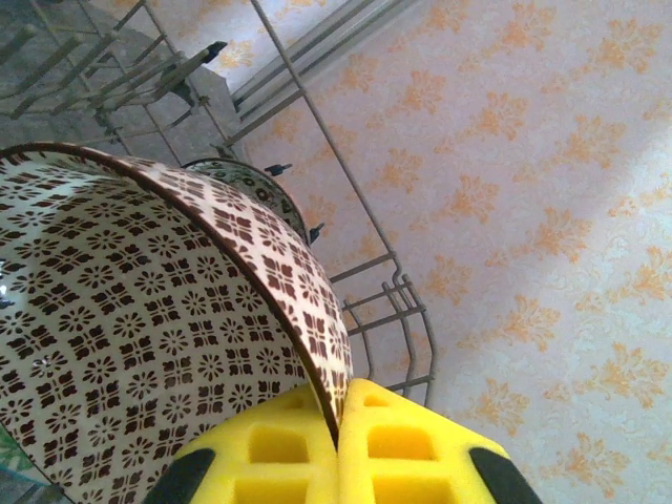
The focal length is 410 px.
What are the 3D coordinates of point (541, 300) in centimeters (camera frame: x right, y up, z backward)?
(20.5, -5.3, -41.6)

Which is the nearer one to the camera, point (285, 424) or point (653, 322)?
point (285, 424)

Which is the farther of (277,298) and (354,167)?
(354,167)

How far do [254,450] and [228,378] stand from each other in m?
0.084

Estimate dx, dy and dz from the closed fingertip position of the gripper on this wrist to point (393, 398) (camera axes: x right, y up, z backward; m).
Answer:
(0.010, 0.005, 0.012)

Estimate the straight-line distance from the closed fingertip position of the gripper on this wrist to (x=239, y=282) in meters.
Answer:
0.062

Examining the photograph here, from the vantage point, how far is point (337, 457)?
62 mm

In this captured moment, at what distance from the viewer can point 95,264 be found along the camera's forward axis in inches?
5.20

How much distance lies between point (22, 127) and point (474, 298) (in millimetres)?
426

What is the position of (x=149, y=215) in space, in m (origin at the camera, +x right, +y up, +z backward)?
(-0.059, 0.010, -0.126)

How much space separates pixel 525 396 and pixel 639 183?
23.4 cm

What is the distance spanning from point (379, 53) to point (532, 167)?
23.7 centimetres

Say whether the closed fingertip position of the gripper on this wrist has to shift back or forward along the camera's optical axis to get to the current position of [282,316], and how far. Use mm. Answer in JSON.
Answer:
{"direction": "back", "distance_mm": 24}

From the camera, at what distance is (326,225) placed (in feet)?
1.770

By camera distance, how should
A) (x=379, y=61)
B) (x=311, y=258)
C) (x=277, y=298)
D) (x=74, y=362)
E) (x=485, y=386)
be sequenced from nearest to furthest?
(x=277, y=298)
(x=311, y=258)
(x=74, y=362)
(x=485, y=386)
(x=379, y=61)

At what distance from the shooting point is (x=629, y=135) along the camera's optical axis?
385 millimetres

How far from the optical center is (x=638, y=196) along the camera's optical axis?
0.380 metres

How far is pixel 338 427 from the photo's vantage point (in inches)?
2.76

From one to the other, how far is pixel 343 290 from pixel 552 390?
254mm

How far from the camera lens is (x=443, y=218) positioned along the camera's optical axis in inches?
18.38

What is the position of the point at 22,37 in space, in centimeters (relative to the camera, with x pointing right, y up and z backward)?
(-14.5, 9.7, -18.7)

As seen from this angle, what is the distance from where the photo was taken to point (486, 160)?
1.467 feet

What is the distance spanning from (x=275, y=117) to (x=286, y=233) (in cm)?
53.3

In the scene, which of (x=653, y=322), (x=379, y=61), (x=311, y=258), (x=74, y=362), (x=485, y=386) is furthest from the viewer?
(x=379, y=61)

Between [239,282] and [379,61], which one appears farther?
[379,61]

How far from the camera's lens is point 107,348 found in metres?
0.142

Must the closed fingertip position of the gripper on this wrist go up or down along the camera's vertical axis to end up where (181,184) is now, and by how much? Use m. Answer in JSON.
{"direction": "up", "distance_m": 0.047}
